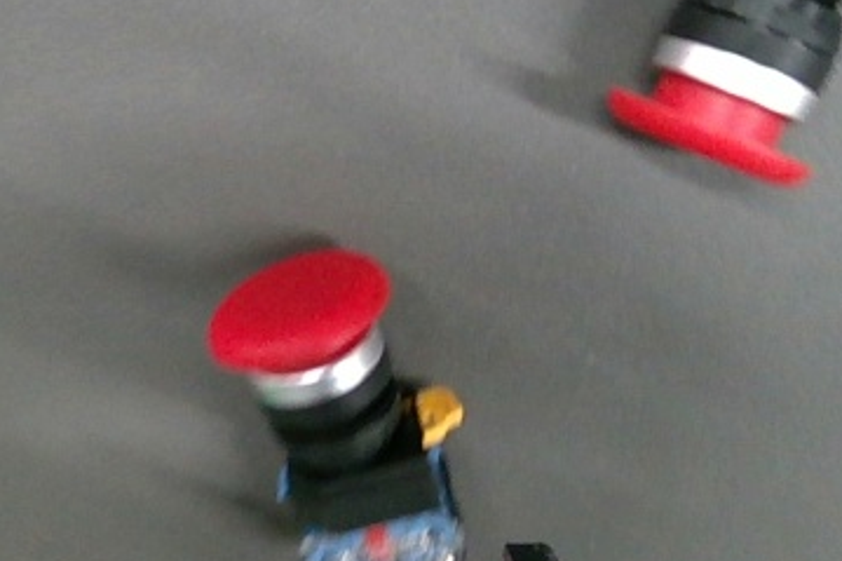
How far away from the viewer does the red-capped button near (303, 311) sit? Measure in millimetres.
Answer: 179mm
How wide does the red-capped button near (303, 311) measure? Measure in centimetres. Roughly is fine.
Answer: 4cm
